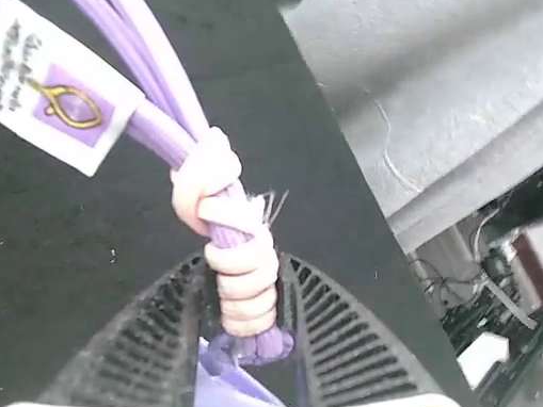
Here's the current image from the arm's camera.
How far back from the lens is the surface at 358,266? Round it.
40 centimetres
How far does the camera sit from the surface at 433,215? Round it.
69 centimetres
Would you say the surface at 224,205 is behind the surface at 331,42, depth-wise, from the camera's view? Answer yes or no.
no
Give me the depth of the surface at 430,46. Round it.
55 centimetres
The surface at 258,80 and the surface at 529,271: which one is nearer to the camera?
the surface at 258,80
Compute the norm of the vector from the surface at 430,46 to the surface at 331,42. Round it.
12 centimetres
